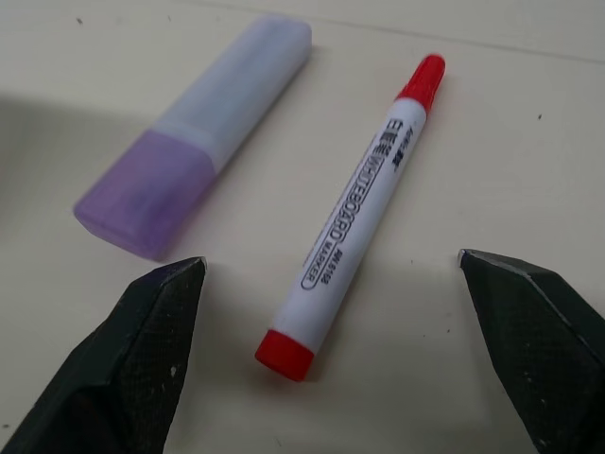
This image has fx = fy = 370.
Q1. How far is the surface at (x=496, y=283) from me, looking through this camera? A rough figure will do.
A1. 8 centimetres

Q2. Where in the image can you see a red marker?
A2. (x=358, y=194)

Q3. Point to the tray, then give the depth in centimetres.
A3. no tray in view

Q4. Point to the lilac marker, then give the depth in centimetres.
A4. (x=194, y=132), 12 centimetres

